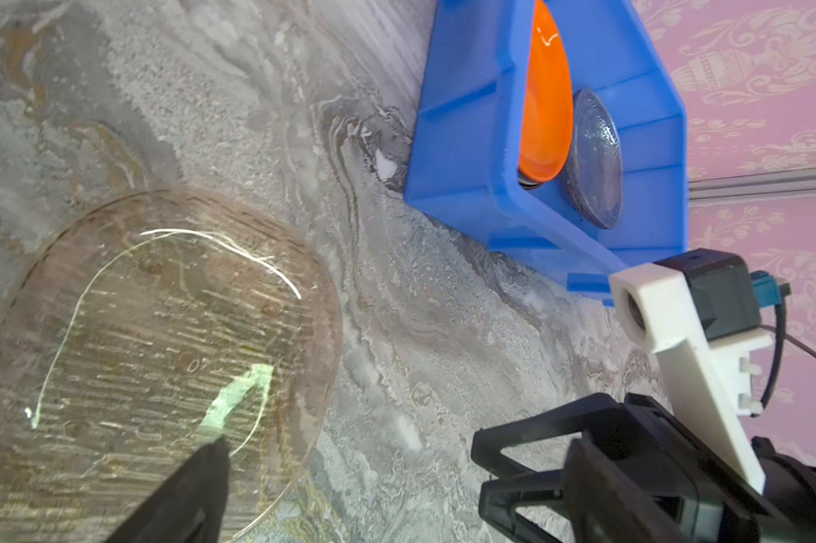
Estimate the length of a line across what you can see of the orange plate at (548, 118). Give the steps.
True span ~ 14.1 cm
Edges: (542, 181), (557, 28)
Span in pixels = sqrt((557 - 542)**2 + (181 - 28)**2) = 154 px
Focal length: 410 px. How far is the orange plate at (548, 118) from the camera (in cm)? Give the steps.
Distance = focal length * true span / span in pixels = 410 * 14.1 / 154 = 37.5 cm
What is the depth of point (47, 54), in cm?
16.9
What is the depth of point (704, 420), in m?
0.178
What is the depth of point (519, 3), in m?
0.247
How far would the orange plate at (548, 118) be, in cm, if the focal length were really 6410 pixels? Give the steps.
Distance = focal length * true span / span in pixels = 6410 * 14.1 / 154 = 586.9 cm
